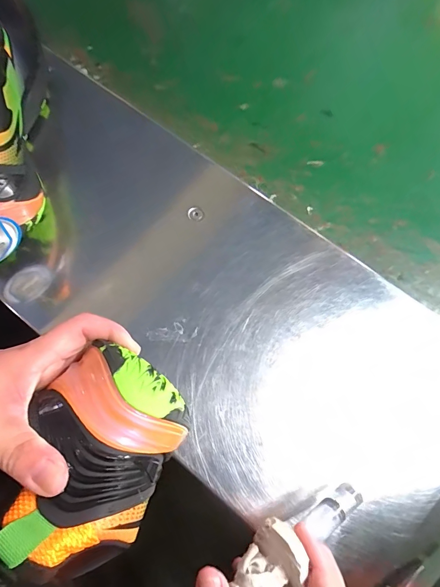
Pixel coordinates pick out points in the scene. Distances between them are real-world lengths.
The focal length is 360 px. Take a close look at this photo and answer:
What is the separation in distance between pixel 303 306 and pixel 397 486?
15.9cm

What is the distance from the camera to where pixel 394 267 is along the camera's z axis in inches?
15.34

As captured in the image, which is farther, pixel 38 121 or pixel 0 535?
pixel 38 121

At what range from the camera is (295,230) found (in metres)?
0.361

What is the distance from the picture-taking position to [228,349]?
0.307m

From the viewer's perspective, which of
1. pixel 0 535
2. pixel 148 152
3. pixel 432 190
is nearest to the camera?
pixel 0 535

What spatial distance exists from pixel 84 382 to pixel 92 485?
0.058 m

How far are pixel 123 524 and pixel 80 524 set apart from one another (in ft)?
0.074

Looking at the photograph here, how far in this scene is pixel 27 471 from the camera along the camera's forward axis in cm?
15.7

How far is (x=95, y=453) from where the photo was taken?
0.171 m

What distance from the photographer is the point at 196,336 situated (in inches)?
12.15

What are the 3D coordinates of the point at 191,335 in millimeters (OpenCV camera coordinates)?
(-26, 37, 308)

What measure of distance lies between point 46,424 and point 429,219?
410 mm

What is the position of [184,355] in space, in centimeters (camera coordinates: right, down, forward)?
(-3.1, 5.4, 30.1)

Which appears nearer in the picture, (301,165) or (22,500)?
(22,500)

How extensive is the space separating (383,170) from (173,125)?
0.238 meters

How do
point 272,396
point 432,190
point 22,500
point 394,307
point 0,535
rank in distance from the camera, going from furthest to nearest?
1. point 432,190
2. point 394,307
3. point 272,396
4. point 22,500
5. point 0,535

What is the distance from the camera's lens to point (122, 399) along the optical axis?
0.181 m

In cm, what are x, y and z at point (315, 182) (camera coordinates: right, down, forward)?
(9.8, -11.3, 42.7)

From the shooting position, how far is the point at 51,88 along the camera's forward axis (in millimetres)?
423

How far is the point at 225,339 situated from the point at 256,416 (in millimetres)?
68

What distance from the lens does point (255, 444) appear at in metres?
0.279
